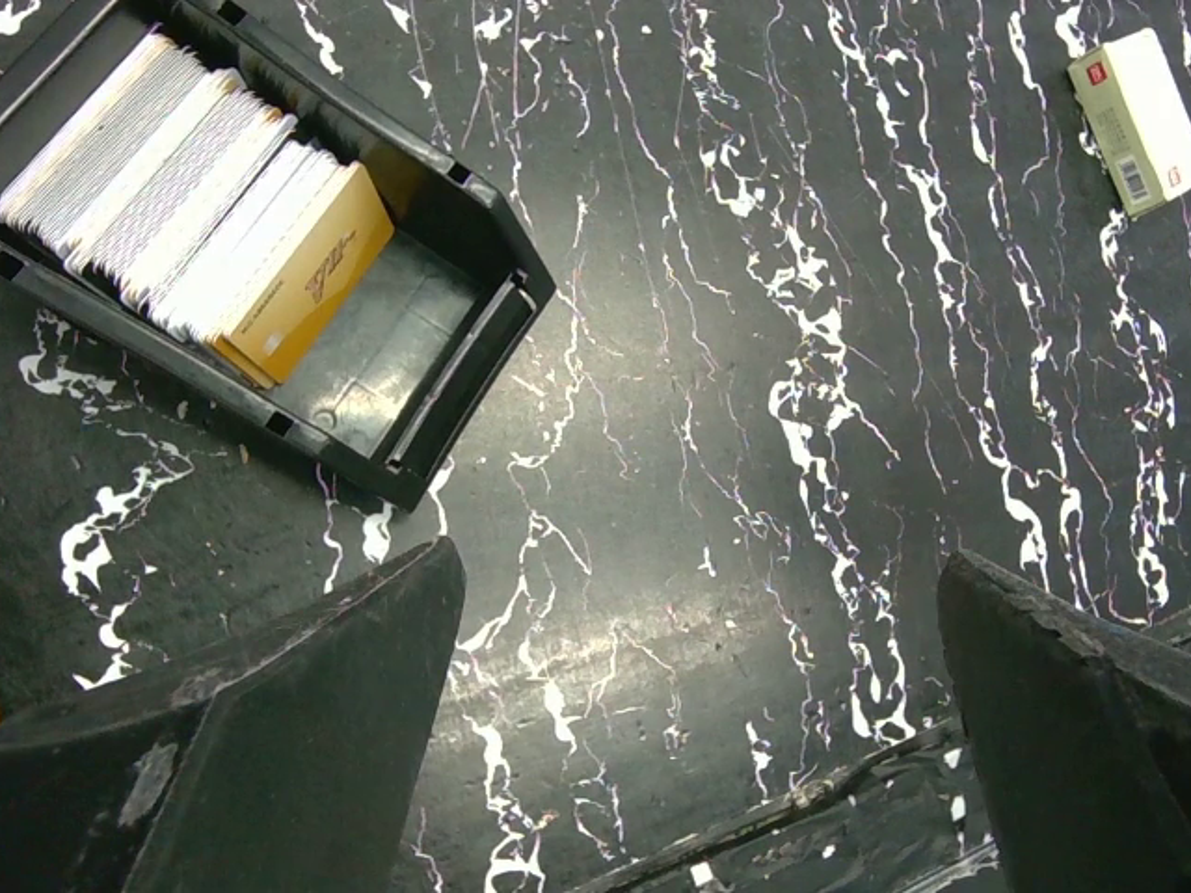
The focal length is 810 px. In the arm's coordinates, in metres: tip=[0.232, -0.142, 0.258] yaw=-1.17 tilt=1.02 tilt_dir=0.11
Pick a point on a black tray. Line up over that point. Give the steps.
Black tray: at (376, 399)
Going straight down, the gripper lands at: (474, 532)
Offset right in the picture ≈ -0.044 m
Offset up in the picture ≈ 0.060 m
Picture right, in the arm's axes = (cos(yaw), sin(yaw)) = (cos(-1.17), sin(-1.17)) = (0.390, -0.921)
Picture up, in the arm's axes = (-sin(yaw), cos(yaw)) = (0.921, 0.390)
Move = offset right × picture right + offset up × picture up = -0.044 × (0.390, -0.921) + 0.060 × (0.921, 0.390) = (0.038, 0.064) m
Target = tip + move = (0.232, -0.142) + (0.038, 0.064) = (0.270, -0.078) m
Length of the move = √(0.038² + 0.064²) = 0.074 m
Already lined up (within 0.02 m)? 0.074 ≥ 0.02, so no
